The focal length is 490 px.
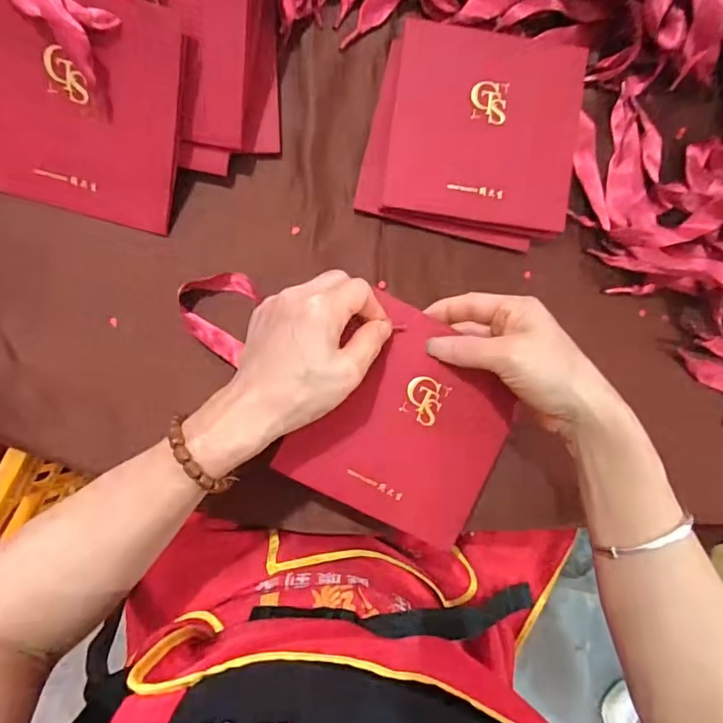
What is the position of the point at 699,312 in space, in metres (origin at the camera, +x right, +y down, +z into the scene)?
(0.271, -0.039, 0.388)

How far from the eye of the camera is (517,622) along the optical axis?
49.7 centimetres

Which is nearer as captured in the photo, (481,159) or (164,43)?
(164,43)

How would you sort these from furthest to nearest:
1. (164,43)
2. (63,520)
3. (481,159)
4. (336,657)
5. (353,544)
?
(353,544) → (481,159) → (164,43) → (63,520) → (336,657)

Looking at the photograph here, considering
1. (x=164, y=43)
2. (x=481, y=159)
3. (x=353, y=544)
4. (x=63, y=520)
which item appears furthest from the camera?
(x=353, y=544)

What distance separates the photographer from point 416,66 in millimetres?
363

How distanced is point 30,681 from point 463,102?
0.45 m

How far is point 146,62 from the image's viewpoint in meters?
0.32

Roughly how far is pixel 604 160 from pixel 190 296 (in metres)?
0.34

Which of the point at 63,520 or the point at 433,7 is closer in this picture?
the point at 63,520

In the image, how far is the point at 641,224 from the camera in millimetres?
389

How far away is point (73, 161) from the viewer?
349 mm

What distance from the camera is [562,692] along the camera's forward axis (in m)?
0.88

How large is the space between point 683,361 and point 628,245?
4.24 inches

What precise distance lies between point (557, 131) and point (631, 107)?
85 millimetres

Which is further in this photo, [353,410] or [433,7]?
[433,7]

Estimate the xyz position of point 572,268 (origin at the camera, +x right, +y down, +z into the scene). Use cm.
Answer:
(17.2, -7.5, 39.7)

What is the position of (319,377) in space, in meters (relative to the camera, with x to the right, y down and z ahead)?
(-0.022, 0.009, 0.266)

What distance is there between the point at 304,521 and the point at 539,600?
29.2cm

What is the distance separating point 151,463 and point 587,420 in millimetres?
247

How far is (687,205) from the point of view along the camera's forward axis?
38.3cm

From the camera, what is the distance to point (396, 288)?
1.246ft

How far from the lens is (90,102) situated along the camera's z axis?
1.099 ft
